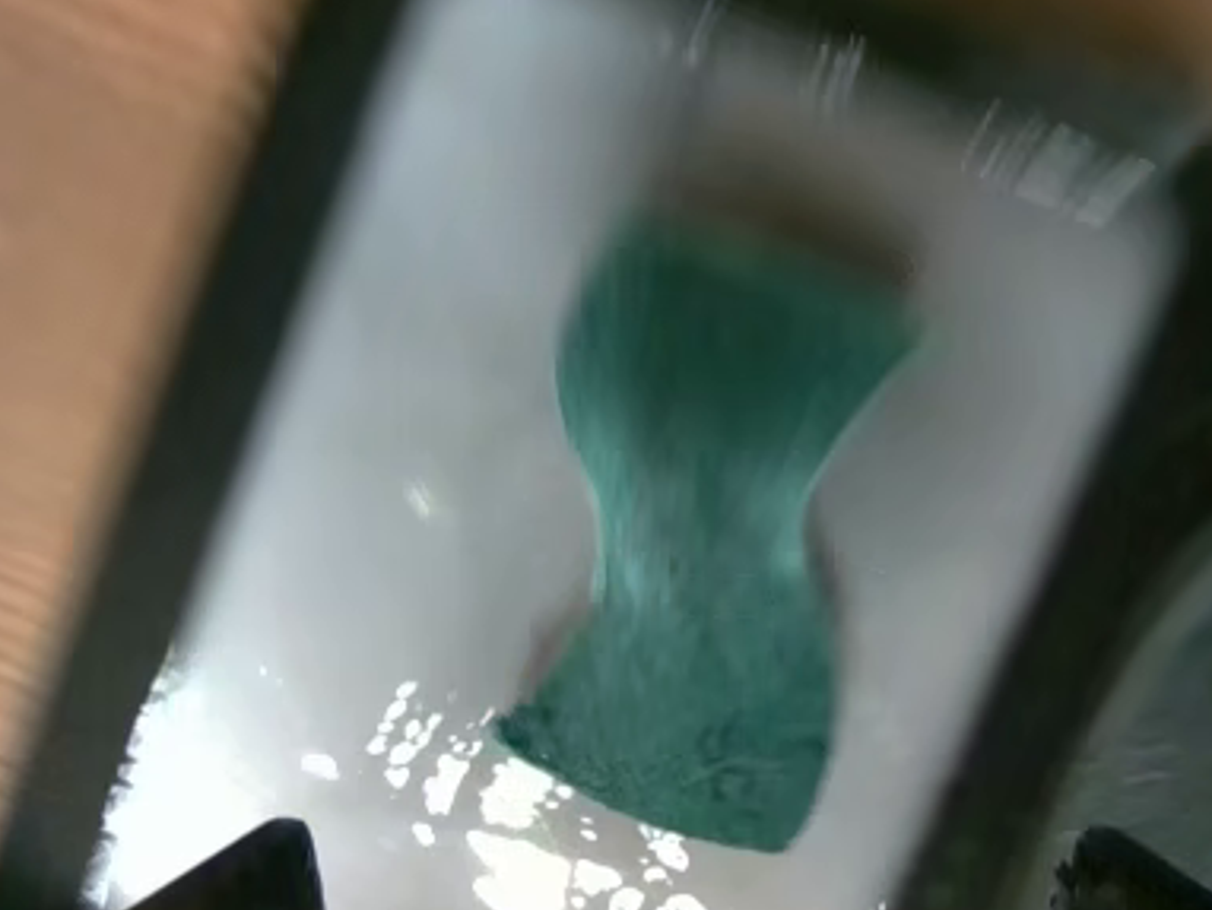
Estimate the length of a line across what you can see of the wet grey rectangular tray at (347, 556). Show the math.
Real size ≈ 21.7 cm
Opposite edges: (160, 409), (1080, 720)
Size in the image = √((1080 - 160)² + (720 - 409)²) = 971 px
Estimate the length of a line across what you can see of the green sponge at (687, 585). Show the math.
Real size ≈ 11.6 cm
Opposite edges: (641, 820), (756, 239)
Size in the image = √((756 - 641)² + (820 - 239)²) = 592 px
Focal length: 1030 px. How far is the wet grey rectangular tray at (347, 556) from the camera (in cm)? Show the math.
Depth = focal length × real size / size in the image = 1030 × 21.7 / 971 = 23.0 cm
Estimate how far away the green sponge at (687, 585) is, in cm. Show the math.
Depth = focal length × real size / size in the image = 1030 × 11.6 / 592 = 20.2 cm
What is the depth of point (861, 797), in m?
0.233
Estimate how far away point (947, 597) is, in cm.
22.9
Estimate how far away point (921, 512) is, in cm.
22.7
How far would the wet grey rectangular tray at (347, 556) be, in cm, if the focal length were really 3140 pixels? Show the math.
Depth = focal length × real size / size in the image = 3140 × 21.7 / 971 = 70.2 cm
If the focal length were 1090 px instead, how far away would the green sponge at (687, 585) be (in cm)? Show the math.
Depth = focal length × real size / size in the image = 1090 × 11.6 / 592 = 21.4 cm
